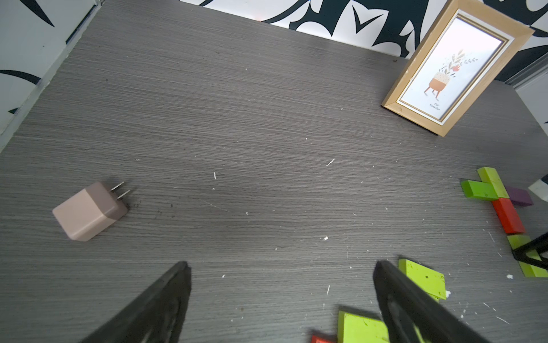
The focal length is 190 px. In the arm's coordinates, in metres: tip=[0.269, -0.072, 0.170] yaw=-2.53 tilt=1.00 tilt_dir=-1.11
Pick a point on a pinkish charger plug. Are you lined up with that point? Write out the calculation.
Pinkish charger plug: at (89, 212)
Spot straight below the gripper: (249, 277)
Offset right in the image ~ -0.171 m
Offset up in the image ~ 0.055 m
Image right, in the arm's axes = (cos(yaw), sin(yaw)) = (cos(-2.53), sin(-2.53)) = (-0.819, -0.574)
Image up, in the arm's axes = (-sin(yaw), cos(yaw)) = (0.574, -0.819)
Move = offset right * image right + offset up * image up = -0.171 * (-0.819, -0.574) + 0.055 * (0.574, -0.819) = (0.172, 0.053) m
Target = tip + move = (0.269, -0.072) + (0.172, 0.053) = (0.441, -0.019) m
Distance to move = sqrt(0.172**2 + 0.053**2) = 0.180 m
Lined up (within 0.02 m)? 0.180 >= 0.02, so no
